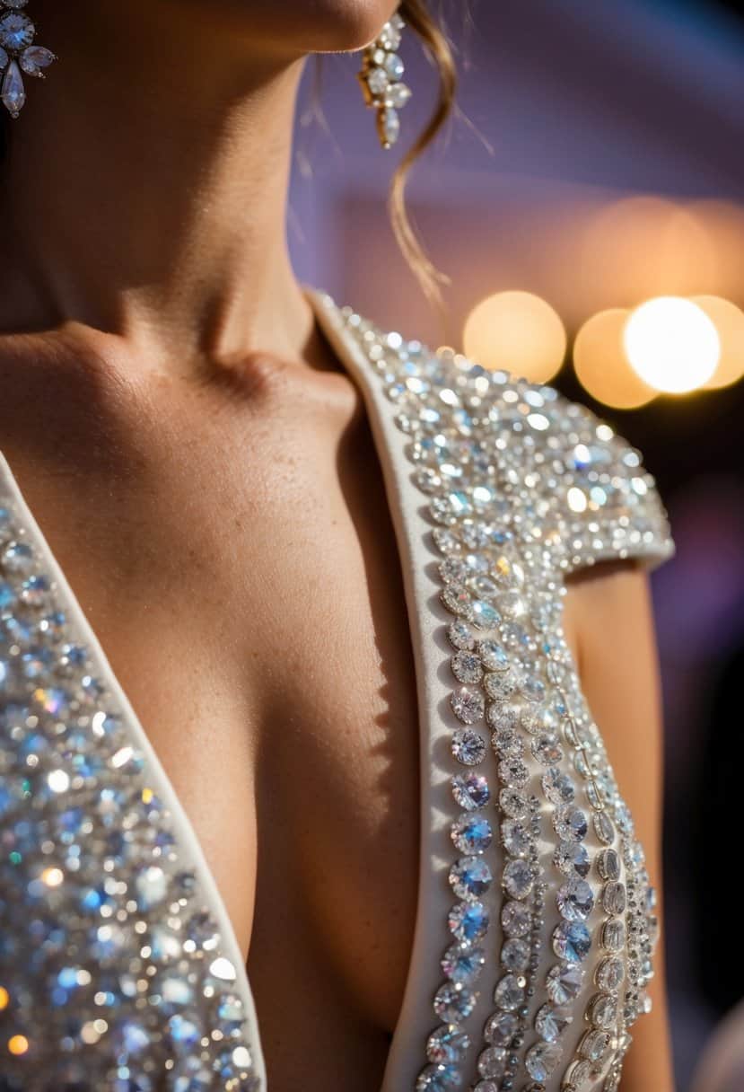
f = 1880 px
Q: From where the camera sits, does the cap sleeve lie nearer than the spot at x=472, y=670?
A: no
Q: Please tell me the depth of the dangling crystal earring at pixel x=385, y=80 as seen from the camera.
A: roughly 0.764 metres
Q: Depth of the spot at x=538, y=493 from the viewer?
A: roughly 0.757 metres
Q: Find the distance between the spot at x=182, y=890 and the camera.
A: roughly 0.591 metres
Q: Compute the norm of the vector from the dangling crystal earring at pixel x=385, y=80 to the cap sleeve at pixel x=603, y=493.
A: roughly 0.190 metres
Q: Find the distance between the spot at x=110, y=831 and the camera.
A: roughly 0.590 metres
